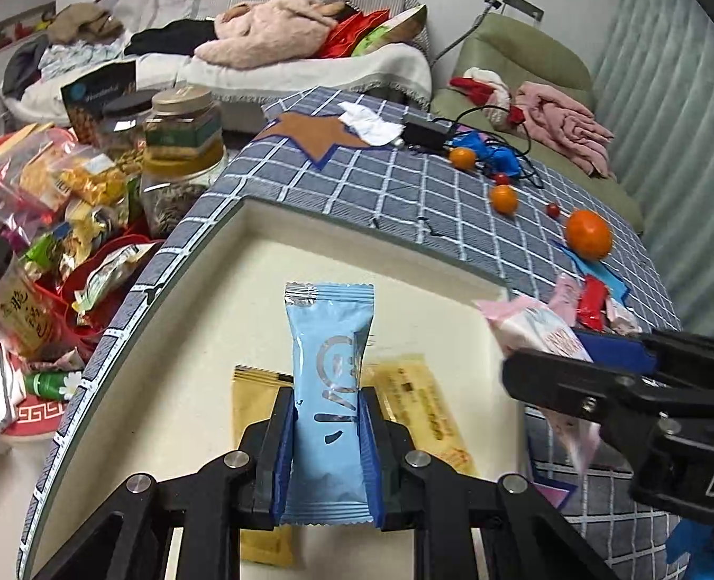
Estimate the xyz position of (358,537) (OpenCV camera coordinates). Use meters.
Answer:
(0.004, 0.115, 0.120)

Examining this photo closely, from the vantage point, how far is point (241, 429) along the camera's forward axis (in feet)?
0.42

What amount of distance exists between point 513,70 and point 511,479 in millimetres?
1701

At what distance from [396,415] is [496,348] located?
0.10m

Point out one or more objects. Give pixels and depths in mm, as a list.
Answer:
- blue bag (492, 148): 440 mm
- cream tray (249, 273): 209 mm
- light blue snack packet (331, 378): 111 mm

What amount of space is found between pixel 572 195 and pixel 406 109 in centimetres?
35.0

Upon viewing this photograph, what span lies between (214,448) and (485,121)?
1.16m

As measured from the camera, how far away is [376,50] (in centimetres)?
95.4

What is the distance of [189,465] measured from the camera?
0.403 feet

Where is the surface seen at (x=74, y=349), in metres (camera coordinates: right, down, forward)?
(-0.339, 0.065, 0.278)

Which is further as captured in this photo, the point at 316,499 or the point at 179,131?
the point at 179,131

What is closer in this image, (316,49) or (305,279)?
(305,279)

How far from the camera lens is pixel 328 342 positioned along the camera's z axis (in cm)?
11.9

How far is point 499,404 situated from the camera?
0.18 meters

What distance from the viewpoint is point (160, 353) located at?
147 millimetres

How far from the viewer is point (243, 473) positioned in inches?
2.53

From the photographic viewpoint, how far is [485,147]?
442 millimetres

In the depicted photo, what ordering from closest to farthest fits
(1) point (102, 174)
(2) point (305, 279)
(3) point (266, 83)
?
(2) point (305, 279) → (1) point (102, 174) → (3) point (266, 83)
